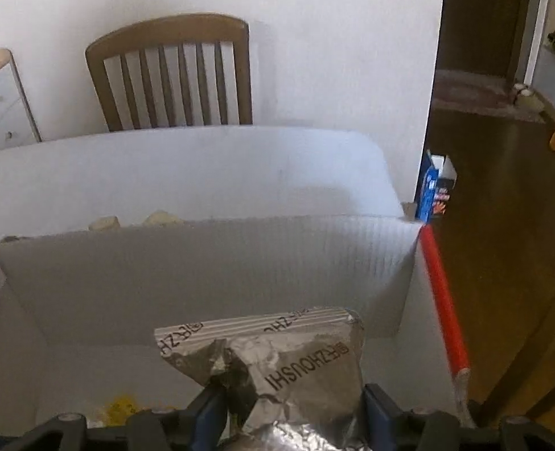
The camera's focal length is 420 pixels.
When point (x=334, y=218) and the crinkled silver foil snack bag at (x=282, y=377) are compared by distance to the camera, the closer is the crinkled silver foil snack bag at (x=282, y=377).
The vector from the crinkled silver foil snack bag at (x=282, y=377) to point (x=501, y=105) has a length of 2.606 m.
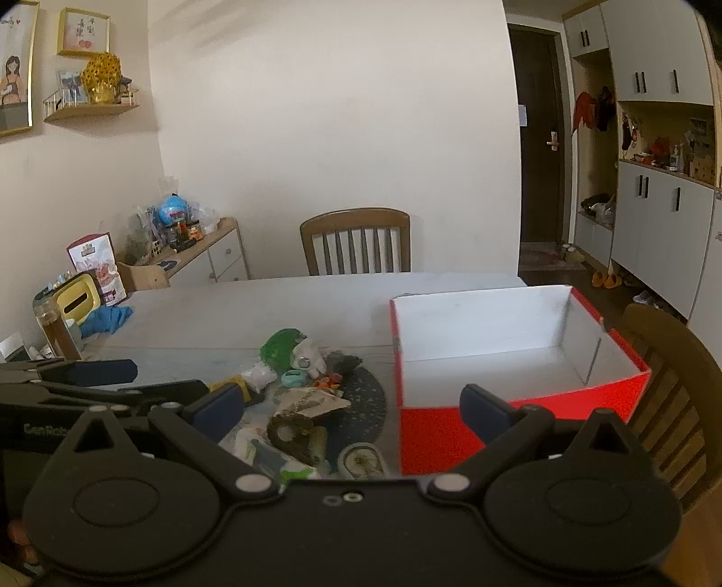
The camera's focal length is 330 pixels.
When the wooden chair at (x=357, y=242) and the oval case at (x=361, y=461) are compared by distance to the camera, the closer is the oval case.
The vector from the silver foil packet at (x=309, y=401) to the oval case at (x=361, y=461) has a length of 0.092 m.
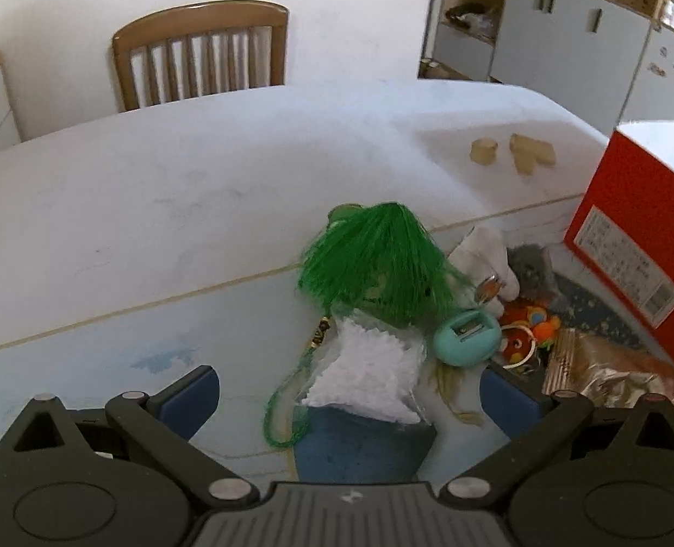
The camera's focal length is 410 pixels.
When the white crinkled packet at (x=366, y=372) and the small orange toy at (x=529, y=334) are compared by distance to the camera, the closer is the white crinkled packet.
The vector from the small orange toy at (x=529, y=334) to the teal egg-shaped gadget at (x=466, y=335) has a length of 0.042 m.
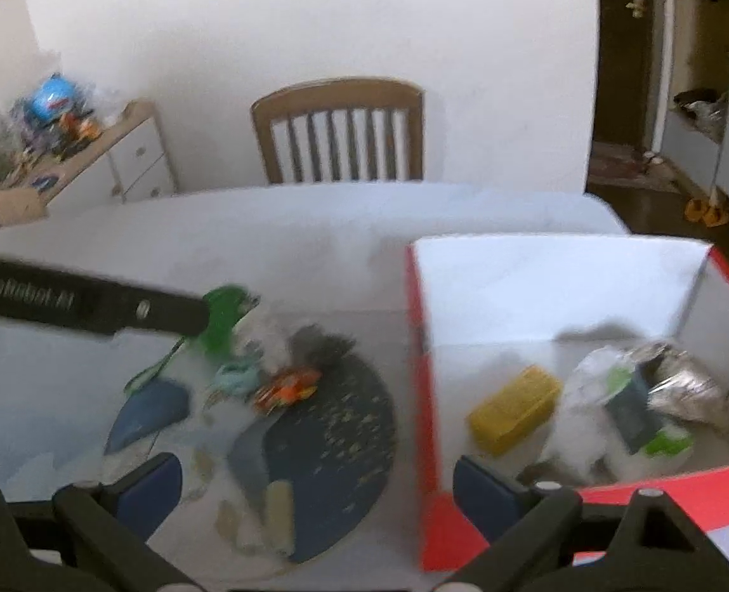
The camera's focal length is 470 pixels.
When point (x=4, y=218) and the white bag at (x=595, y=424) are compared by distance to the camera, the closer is the white bag at (x=595, y=424).
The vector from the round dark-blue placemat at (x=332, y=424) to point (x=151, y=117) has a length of 1.197 m.
